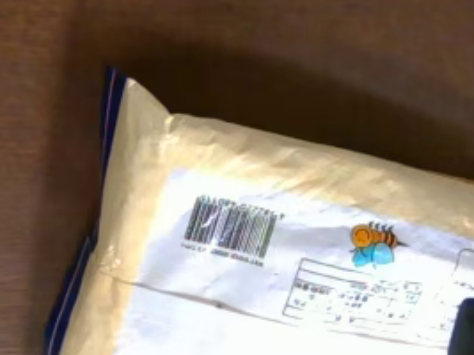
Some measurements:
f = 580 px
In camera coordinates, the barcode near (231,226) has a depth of seventeen centimetres.
